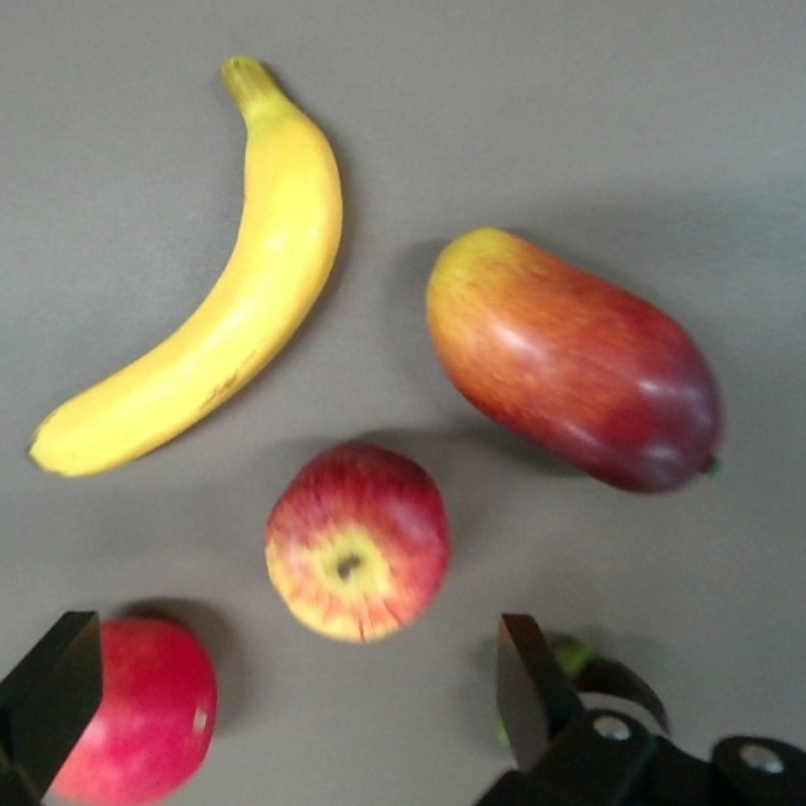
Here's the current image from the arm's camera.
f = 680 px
How far must the end effector travel sideways and vertically to aim directly at the apple near column 357, row 542? Answer in a sentence. Answer: The alignment correction needed for the apple near column 357, row 542 in the gripper's own frame is 16 mm to the right and 4 mm up.
So how far away from us is the apple near column 357, row 542 in this picture? Answer in a sentence. Answer: The estimated depth of the apple near column 357, row 542 from the camera is 238 mm.
